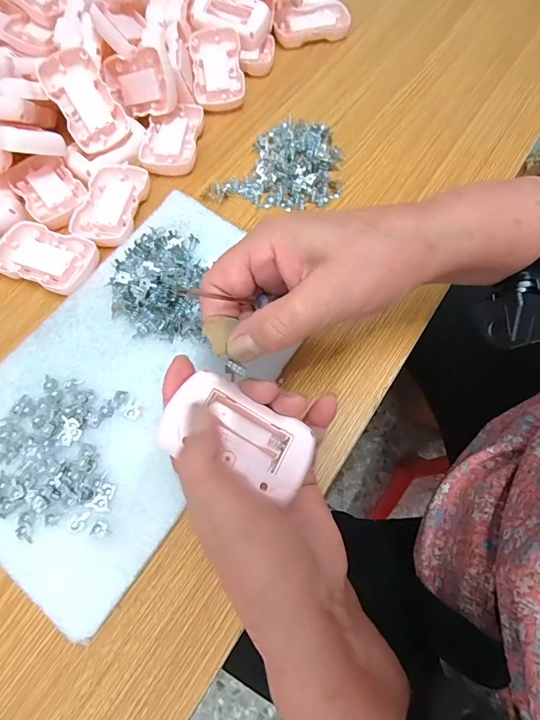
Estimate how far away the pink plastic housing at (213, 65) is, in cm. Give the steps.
Endpoints: (213, 29), (222, 112)
Actual size: about 8.9 cm
Size in the image = sqrt((222 - 213)^2 + (112 - 29)^2) = 83 px
Focal length: about 390 px
Distance from the camera = focal length * actual size / size in the image = 390 * 8.9 / 83 = 41.8 cm
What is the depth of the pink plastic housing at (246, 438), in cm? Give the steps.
Endpoints: (166, 404), (311, 464)
Actual size: about 8.8 cm
Size in the image = sqrt((311 - 166)^2 + (464 - 404)^2) = 157 px
Distance from the camera = focal length * actual size / size in the image = 390 * 8.8 / 157 = 21.9 cm
